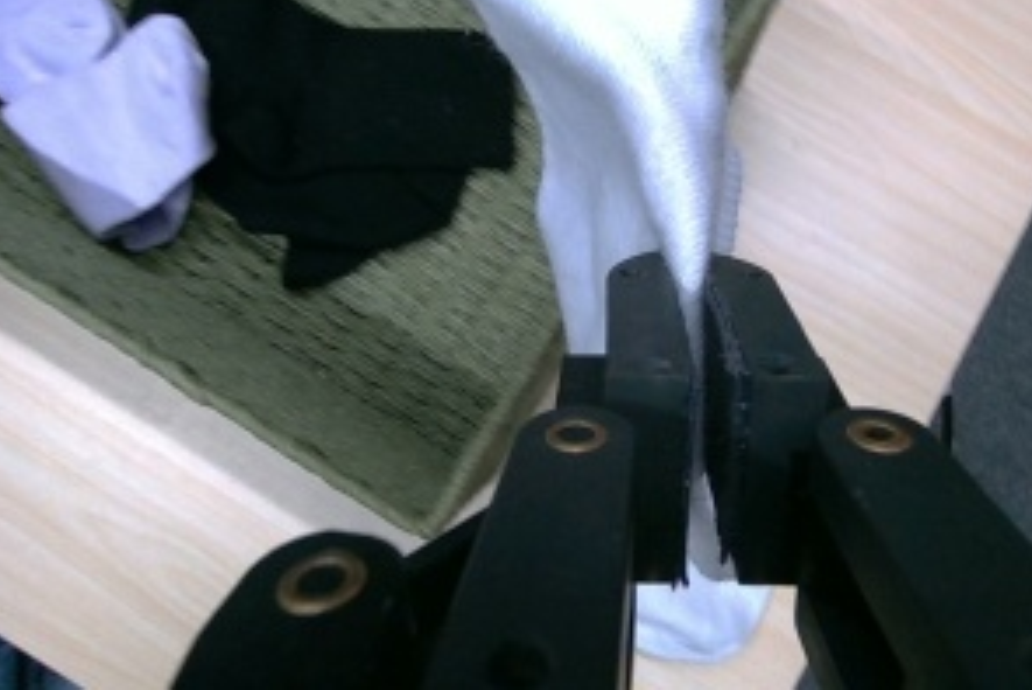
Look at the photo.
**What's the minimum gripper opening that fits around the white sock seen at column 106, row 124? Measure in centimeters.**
8.0 cm

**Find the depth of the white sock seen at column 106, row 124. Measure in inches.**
14.3 in

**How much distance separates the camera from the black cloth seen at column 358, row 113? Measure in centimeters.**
38.7 cm

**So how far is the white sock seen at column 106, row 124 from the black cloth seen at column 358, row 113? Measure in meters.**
0.117 m

